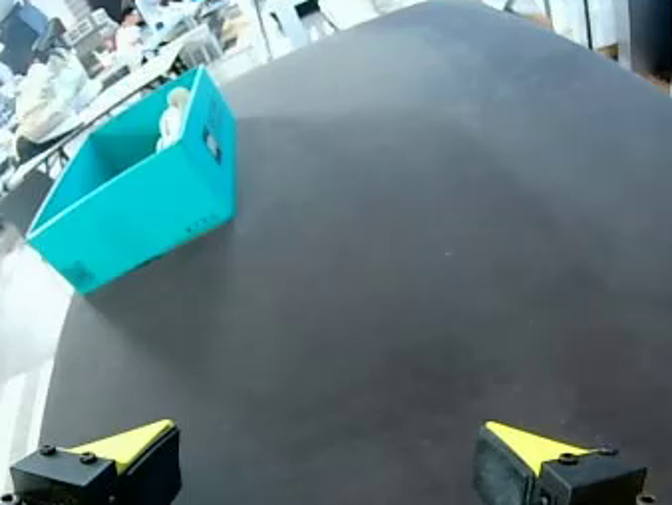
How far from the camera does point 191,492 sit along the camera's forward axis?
310 millimetres

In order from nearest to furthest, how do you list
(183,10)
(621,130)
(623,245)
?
(623,245)
(621,130)
(183,10)

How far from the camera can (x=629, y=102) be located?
44.4cm

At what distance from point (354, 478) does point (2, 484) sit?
7.363 feet

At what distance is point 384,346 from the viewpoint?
349mm

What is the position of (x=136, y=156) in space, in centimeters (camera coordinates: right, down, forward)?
(-43.3, -21.3, 82.7)

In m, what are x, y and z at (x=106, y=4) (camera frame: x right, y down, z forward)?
(-3.363, -3.715, 4.761)

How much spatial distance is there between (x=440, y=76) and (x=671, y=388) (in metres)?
0.57

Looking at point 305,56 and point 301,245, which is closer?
point 301,245

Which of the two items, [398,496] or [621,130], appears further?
[621,130]

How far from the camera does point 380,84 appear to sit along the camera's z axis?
692mm

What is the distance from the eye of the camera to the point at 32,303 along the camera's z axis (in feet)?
7.86

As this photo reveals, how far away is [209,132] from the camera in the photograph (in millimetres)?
609

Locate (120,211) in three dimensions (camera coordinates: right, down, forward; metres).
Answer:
(-0.289, -0.057, 0.512)

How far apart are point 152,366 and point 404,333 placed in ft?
0.93

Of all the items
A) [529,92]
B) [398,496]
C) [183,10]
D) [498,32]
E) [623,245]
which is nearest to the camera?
[398,496]

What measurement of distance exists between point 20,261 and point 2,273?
327mm

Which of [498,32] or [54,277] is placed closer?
[498,32]

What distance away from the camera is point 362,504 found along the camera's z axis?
264mm

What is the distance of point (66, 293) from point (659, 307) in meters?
2.80

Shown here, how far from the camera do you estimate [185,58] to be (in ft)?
7.64

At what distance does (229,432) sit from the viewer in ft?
1.12

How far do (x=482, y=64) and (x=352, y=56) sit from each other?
0.31 metres
